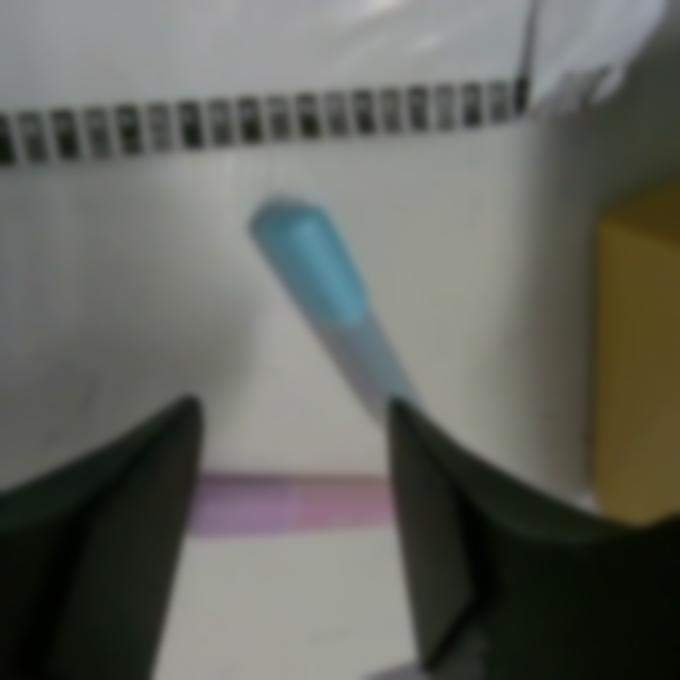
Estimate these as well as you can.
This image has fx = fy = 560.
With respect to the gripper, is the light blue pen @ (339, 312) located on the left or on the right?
right
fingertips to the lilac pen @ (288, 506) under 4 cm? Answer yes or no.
no
